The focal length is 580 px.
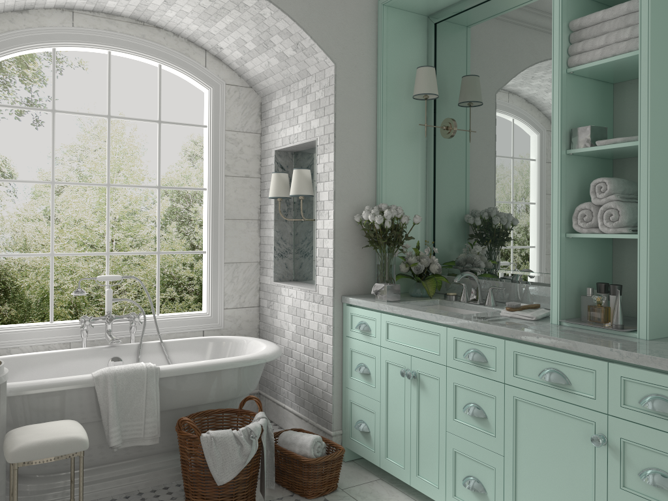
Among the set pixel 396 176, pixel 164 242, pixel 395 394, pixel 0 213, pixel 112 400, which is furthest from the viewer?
pixel 164 242

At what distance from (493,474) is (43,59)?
865 cm

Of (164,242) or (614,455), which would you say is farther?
(164,242)

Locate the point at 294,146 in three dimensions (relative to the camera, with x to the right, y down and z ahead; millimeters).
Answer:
(-309, -625, 4533)

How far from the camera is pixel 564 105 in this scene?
2870 mm

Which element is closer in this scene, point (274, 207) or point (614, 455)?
point (614, 455)

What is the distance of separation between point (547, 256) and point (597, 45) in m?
1.25

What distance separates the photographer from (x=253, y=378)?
393 cm

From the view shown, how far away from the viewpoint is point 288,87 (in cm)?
459

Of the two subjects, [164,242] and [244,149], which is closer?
[244,149]

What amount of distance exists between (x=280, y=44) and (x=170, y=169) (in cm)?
604

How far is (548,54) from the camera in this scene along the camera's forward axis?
3.44 m

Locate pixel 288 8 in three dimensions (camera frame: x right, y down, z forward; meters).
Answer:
(-0.30, -1.44, 3.81)

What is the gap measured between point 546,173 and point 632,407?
5.18 feet

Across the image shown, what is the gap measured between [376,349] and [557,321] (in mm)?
1210

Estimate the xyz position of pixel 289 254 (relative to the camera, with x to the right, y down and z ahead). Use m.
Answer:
(-0.37, 0.24, 4.85)

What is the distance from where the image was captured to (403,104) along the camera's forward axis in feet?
13.9

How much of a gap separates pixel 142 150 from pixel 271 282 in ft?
18.4

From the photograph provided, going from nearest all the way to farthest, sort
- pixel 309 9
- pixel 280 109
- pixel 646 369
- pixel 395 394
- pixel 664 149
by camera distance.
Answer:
pixel 646 369, pixel 664 149, pixel 395 394, pixel 309 9, pixel 280 109

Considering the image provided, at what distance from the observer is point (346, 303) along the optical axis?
3.99 metres

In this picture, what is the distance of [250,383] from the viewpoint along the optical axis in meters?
3.92

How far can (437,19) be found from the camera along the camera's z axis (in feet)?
14.0

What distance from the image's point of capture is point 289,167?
15.9 feet
